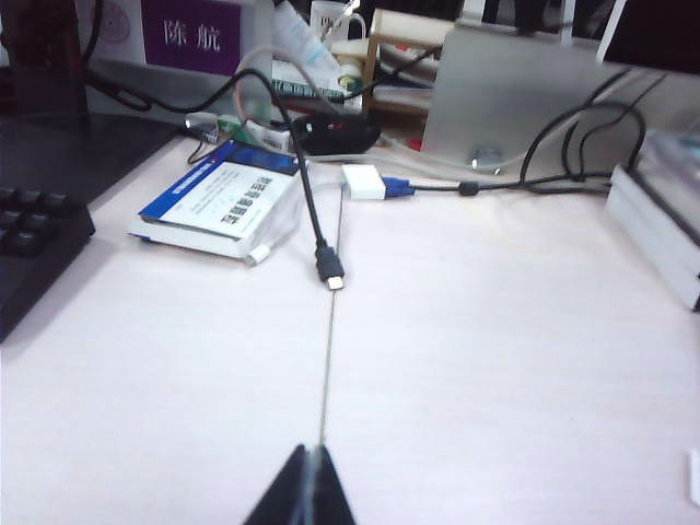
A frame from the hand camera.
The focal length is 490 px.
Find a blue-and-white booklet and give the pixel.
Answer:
(220, 201)
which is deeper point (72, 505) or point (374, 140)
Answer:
point (374, 140)
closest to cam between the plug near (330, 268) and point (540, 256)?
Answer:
plug near (330, 268)
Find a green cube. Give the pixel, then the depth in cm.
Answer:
Not visible
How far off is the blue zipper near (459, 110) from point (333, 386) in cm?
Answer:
No blue zipper in this image
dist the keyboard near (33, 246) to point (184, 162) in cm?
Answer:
23.8
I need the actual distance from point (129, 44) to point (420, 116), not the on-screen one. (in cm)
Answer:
37.2
